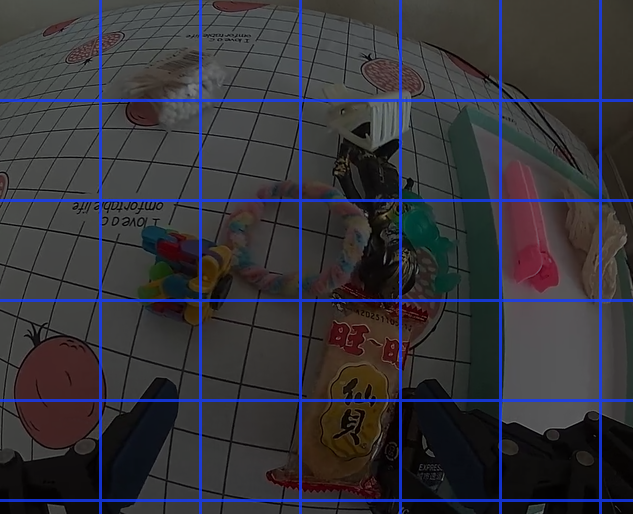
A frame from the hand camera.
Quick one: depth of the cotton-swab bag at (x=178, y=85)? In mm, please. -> 165 mm.
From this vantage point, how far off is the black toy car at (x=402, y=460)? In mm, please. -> 115 mm.
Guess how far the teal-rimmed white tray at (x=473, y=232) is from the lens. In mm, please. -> 190 mm.
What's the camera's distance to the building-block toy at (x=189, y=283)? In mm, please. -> 116 mm.
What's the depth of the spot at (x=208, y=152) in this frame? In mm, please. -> 185 mm.
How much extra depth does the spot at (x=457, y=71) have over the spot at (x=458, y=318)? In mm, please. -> 127 mm.
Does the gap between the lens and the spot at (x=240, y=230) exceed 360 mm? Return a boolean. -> False
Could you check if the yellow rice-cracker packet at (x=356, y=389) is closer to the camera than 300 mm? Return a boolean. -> True
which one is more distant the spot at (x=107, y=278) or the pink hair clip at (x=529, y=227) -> The pink hair clip at (x=529, y=227).
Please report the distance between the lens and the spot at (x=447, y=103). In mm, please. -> 261 mm.
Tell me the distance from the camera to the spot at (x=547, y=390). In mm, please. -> 165 mm.
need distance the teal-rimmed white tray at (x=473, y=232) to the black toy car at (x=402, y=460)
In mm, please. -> 147 mm.
